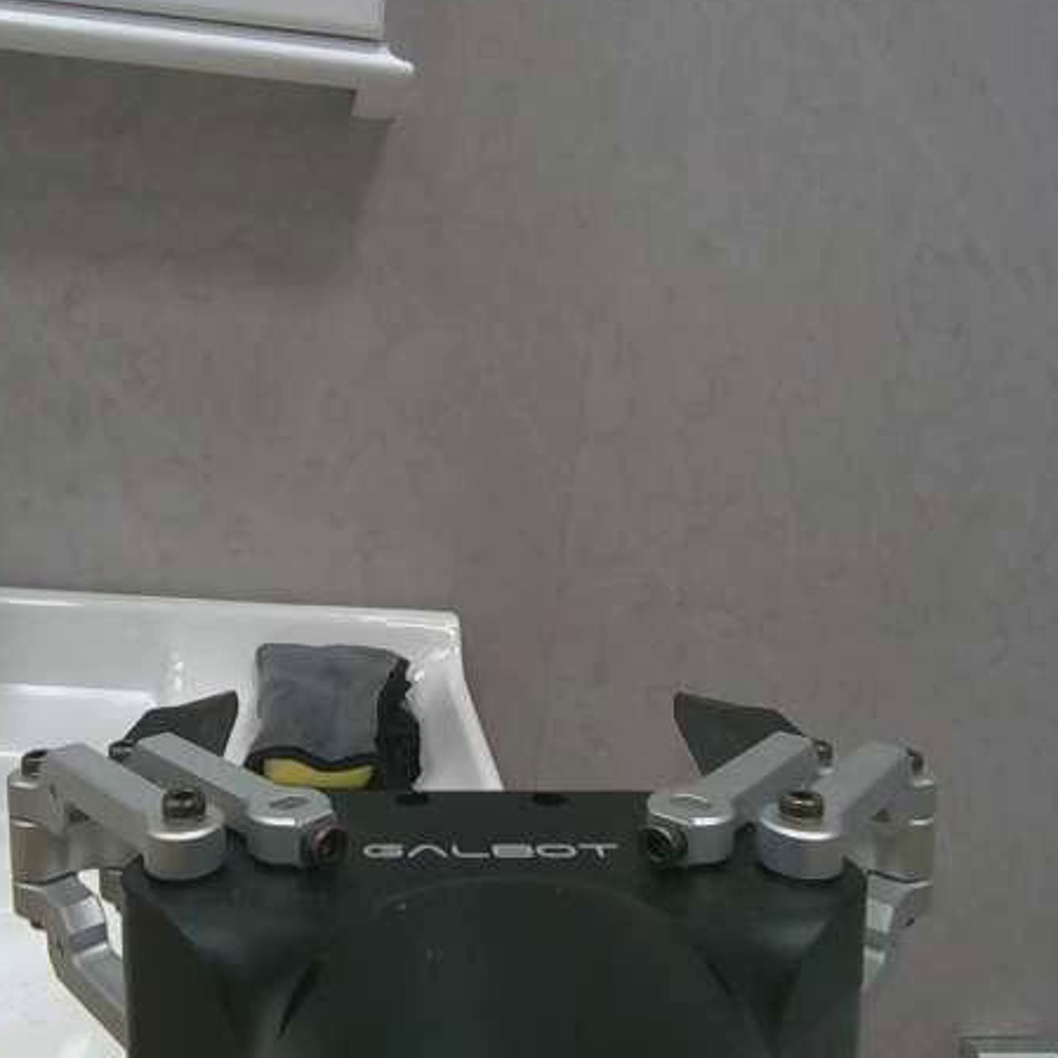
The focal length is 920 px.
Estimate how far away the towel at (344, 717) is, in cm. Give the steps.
True size ≈ 10.4 cm
Edge pixels: (253, 717), (415, 717)
Size in the image = 415 - 253 = 162 px
Depth = focal length × true size / size in the image = 920 × 10.4 / 162 = 59.1 cm
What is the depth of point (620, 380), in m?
0.713
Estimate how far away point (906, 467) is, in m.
0.749
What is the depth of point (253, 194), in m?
0.653
